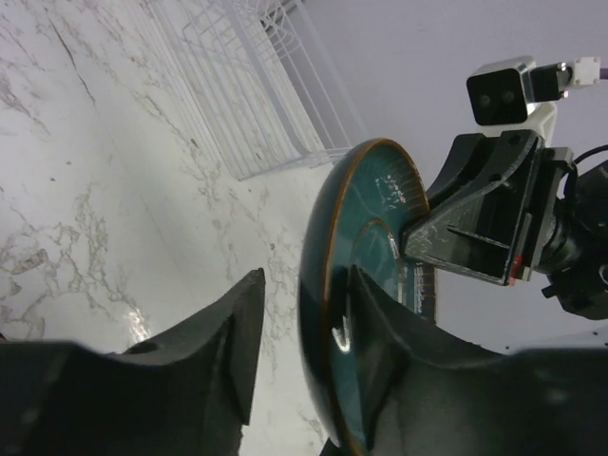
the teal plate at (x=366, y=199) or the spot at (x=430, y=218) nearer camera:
teal plate at (x=366, y=199)
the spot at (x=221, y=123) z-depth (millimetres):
516
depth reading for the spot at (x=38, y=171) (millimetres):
281
